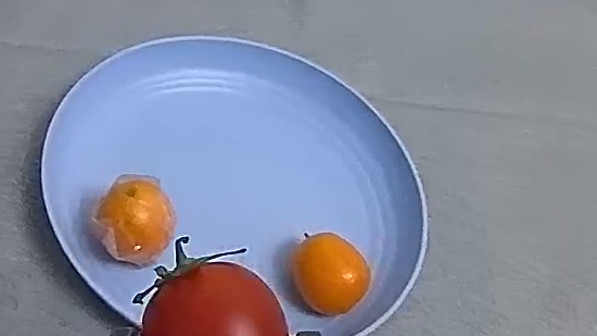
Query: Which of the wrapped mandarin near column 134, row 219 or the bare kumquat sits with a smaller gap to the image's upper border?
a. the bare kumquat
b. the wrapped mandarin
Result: b
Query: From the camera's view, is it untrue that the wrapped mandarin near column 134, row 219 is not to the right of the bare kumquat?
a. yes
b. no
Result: b
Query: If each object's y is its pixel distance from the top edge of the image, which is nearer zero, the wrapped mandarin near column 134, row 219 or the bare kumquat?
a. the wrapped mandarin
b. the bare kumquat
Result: a
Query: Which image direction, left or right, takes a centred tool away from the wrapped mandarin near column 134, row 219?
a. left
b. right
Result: b
